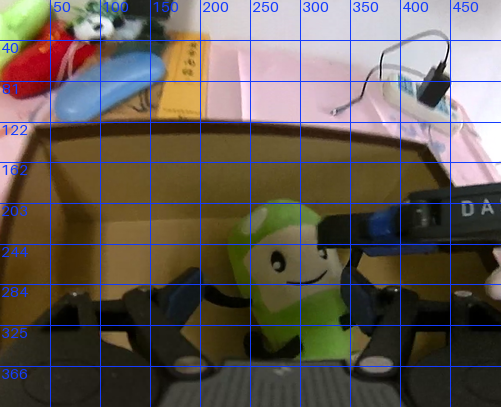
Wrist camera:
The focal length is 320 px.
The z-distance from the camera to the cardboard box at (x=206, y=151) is 19.9 cm.
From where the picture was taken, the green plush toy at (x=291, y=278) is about 17.8 cm away.
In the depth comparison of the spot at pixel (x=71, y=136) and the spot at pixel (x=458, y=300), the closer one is the spot at pixel (x=458, y=300).
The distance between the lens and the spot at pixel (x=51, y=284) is 16.4 cm.
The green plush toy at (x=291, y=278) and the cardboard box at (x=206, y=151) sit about 9.4 cm from each other.
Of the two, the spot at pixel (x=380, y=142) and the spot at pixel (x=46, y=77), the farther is the spot at pixel (x=46, y=77).
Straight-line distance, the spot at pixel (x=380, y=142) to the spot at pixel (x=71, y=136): 22.0 cm.
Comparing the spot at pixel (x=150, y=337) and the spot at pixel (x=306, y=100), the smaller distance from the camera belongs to the spot at pixel (x=150, y=337).
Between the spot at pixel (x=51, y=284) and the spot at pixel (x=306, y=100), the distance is 38.1 cm.
